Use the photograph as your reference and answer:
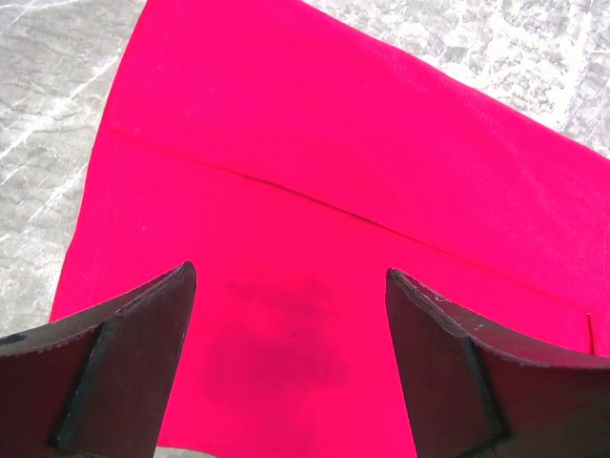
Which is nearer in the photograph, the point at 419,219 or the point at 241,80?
the point at 241,80

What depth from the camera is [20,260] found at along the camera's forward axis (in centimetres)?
23.2

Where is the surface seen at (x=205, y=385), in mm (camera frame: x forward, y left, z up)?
(262, 69, -109)

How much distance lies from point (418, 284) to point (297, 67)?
0.200 m

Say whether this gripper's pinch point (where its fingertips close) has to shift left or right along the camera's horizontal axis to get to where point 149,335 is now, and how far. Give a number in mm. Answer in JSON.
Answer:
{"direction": "left", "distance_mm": 39}

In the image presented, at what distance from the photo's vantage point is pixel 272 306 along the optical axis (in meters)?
0.270

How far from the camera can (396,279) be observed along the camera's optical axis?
13.3 centimetres

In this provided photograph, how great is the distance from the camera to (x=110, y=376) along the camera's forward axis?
86mm

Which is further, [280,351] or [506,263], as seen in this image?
[506,263]

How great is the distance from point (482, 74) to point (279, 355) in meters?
0.278

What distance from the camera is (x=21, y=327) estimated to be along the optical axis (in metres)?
0.234

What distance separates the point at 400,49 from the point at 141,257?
243 millimetres

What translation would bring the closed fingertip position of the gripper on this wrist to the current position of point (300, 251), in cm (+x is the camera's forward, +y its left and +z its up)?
(12.4, -0.4, 0.3)

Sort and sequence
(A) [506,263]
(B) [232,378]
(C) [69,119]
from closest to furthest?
(C) [69,119]
(B) [232,378]
(A) [506,263]

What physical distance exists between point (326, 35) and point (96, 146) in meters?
0.176

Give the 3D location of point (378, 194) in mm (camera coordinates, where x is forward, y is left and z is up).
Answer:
(283, -57, 28)

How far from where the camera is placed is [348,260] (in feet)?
0.925

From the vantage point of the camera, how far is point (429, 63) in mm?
294

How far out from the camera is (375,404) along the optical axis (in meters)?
0.293

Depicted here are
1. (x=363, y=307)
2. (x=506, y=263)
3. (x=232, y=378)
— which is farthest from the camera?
(x=506, y=263)

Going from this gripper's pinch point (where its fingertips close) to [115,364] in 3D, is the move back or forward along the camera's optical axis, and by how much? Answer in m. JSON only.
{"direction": "back", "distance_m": 0.060}

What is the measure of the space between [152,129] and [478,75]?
10.22 inches

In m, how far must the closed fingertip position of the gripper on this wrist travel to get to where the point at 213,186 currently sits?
0.130

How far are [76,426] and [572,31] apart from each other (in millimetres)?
438

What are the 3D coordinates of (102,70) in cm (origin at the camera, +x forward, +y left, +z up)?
(23.8, 13.0, 10.4)

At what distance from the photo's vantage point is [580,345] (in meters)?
0.337
